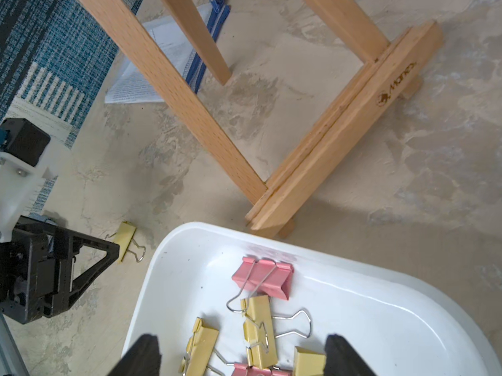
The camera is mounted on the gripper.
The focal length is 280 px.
Counting only the direction the gripper points, the storage box located at (410, 336) is ahead of the jaw tips by 2.9 inches.
Measured left/right from the fingertips, the storage box located at (410, 336) sits 4.6 inches to the right.
